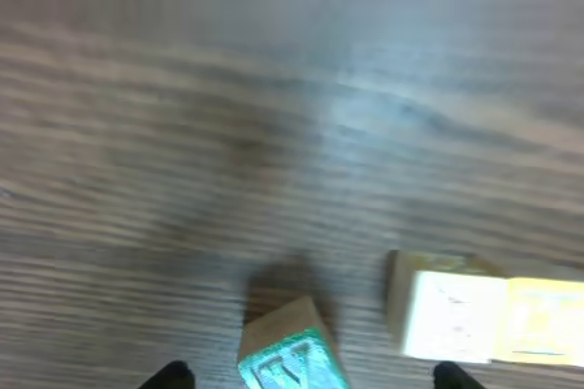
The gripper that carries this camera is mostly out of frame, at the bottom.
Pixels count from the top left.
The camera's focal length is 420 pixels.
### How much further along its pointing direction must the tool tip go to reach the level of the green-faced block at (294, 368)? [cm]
around 2.8 cm

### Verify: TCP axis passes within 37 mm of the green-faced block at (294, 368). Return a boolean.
true

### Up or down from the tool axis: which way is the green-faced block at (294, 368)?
down

